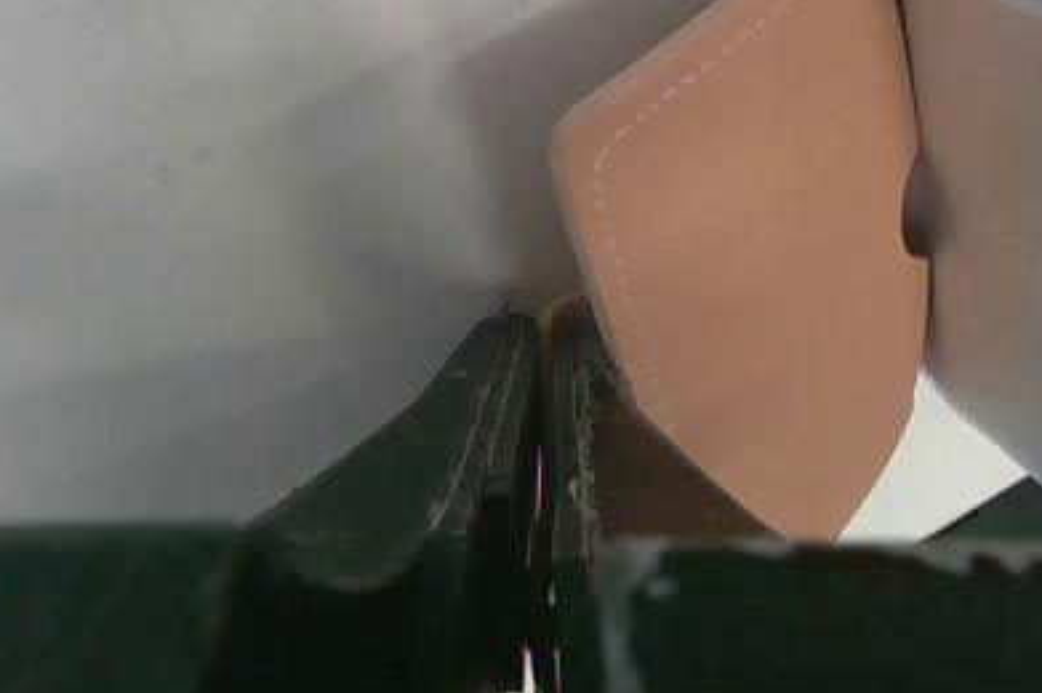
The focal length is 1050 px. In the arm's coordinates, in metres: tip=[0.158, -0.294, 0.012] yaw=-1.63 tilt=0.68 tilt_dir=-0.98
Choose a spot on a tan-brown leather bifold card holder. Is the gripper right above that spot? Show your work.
Tan-brown leather bifold card holder: at (960, 38)
Spot straight below the gripper: (526, 323)
Gap right in the picture ≈ 0.055 m
Gap up in the picture ≈ 0.040 m
Picture right, in the arm's axes = (cos(yaw), sin(yaw)) = (cos(-1.63), sin(-1.63)) = (-0.059, -0.998)
Picture up, in the arm's axes = (-sin(yaw), cos(yaw)) = (0.998, -0.059)
Move = gap right * picture right + gap up * picture up = 0.055 * (-0.059, -0.998) + 0.040 * (0.998, -0.059) = (0.037, -0.057) m
Goal = tip + move = (0.158, -0.294) + (0.037, -0.057) = (0.195, -0.351) m
Distance to move = sqrt(0.037^2 + (-0.057)^2) = 0.068 m
Lined up (within 0.02 m)? 0.068 >= 0.02, so no
